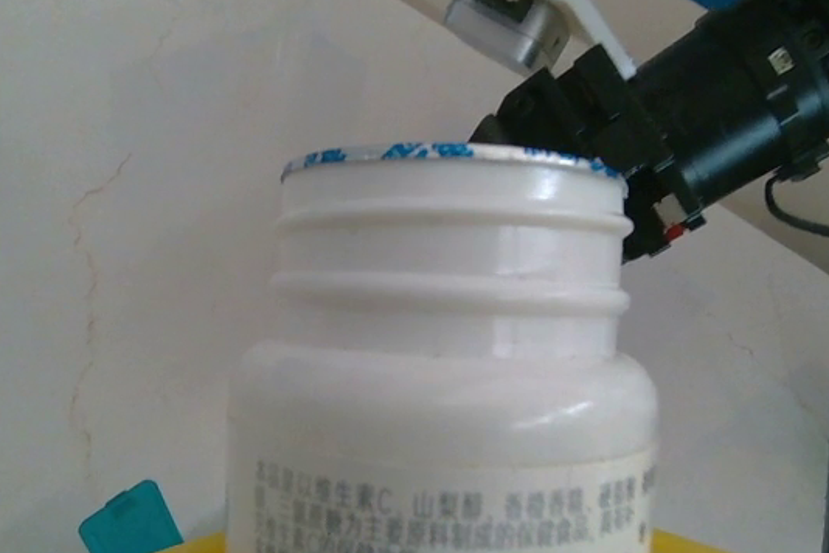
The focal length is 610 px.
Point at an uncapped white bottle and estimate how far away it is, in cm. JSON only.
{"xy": [443, 462], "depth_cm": 5.0}
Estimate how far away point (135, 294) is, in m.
0.32
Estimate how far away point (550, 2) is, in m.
0.21
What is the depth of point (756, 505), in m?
0.37
